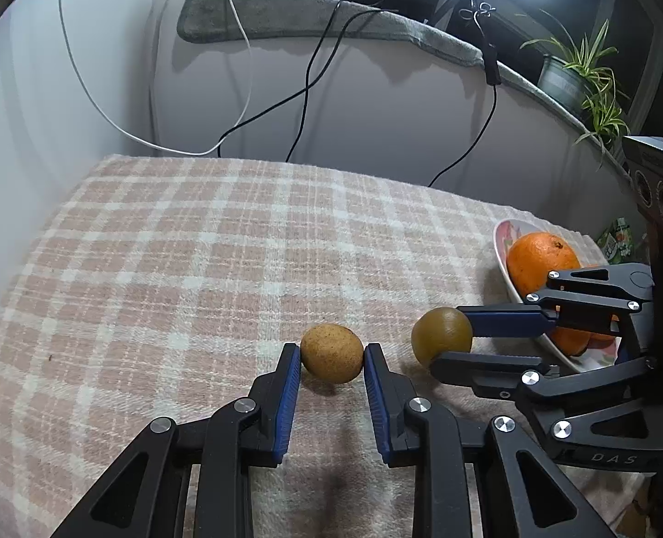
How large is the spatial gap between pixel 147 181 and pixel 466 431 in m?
0.280

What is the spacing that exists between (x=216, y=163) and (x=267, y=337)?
184 mm

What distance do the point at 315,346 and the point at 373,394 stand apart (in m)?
0.034

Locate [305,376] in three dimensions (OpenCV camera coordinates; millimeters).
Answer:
(-13, 53, 133)

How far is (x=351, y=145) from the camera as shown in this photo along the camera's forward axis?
0.418 m

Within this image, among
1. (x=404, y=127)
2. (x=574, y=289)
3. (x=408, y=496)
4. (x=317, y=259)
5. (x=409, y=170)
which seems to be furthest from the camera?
(x=409, y=170)

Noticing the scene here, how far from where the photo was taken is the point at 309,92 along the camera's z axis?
0.348 meters

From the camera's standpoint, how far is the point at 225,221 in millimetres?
193

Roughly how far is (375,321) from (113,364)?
0.151m

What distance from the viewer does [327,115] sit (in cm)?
37.7

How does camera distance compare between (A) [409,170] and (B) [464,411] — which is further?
(A) [409,170]

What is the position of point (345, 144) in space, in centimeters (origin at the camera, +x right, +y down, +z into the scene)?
(2.2, -19.7, 41.6)

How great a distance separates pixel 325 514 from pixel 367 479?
2.6 cm

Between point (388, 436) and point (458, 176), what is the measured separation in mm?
507

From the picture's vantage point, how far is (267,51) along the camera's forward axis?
11.50 inches

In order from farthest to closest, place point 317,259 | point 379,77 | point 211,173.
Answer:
1. point 379,77
2. point 211,173
3. point 317,259

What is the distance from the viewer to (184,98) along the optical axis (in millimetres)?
321

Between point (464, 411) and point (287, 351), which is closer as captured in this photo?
point (287, 351)

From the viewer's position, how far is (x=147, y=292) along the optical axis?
141 millimetres

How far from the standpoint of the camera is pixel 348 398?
130mm

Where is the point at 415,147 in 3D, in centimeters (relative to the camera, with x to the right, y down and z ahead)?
(13.9, -20.2, 42.5)

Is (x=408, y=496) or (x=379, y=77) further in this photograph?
(x=379, y=77)

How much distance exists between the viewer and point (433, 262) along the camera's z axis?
21.4 centimetres
